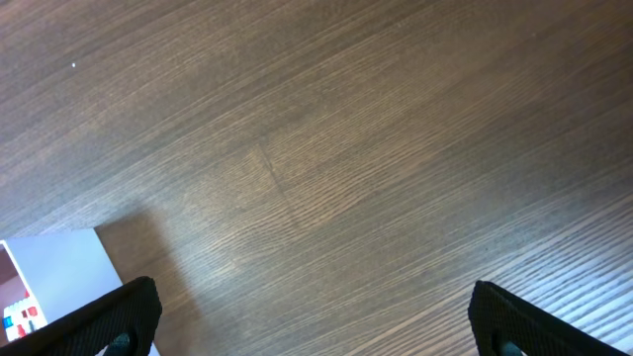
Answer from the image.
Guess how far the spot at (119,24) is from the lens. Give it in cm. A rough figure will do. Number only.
34

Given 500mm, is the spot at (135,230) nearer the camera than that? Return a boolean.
true

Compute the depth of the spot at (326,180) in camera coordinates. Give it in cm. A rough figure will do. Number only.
32

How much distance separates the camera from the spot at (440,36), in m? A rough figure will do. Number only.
0.32

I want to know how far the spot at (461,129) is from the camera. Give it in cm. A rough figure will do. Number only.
31

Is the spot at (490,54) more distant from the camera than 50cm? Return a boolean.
false

